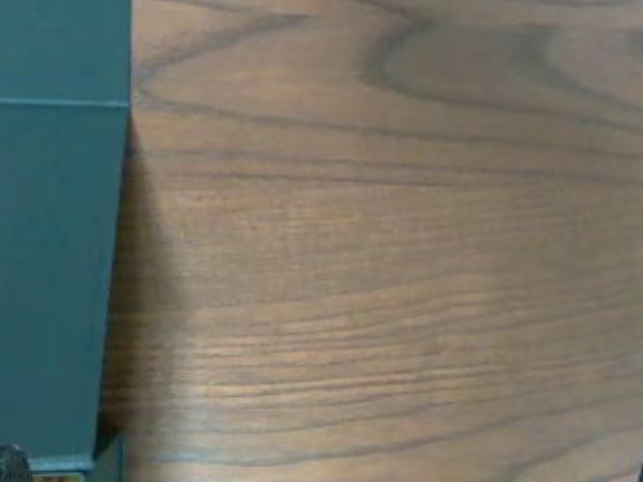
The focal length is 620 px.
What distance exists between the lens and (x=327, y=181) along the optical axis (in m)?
0.341

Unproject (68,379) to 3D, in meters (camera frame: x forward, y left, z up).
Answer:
(0.246, 0.101, -0.055)

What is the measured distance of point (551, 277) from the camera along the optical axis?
356 mm

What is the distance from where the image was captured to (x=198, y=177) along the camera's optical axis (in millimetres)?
331

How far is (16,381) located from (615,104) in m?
0.352

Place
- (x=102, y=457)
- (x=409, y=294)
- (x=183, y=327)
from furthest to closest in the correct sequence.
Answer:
(x=409, y=294)
(x=183, y=327)
(x=102, y=457)

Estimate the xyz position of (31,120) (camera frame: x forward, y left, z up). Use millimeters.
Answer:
(316, 146, 61)

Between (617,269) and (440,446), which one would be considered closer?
(440,446)

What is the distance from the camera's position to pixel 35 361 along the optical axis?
24.7 centimetres

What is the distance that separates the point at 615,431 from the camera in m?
0.351

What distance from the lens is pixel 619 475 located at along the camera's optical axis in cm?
34.9

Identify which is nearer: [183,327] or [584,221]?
[183,327]

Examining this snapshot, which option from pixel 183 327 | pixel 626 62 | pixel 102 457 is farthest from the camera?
pixel 626 62

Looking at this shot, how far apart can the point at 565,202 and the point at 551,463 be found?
149 mm

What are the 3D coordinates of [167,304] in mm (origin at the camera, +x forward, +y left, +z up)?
(321, 79, -33)

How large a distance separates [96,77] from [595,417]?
1.089ft

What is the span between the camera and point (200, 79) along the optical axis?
13.26 inches

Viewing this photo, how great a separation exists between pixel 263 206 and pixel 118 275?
83mm

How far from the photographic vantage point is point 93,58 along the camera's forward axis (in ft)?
1.079

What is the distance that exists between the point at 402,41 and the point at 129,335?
22.0 cm

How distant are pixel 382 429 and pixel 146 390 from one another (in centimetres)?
12.5

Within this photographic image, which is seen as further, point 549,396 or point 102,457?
point 549,396

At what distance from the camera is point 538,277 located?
13.96 inches
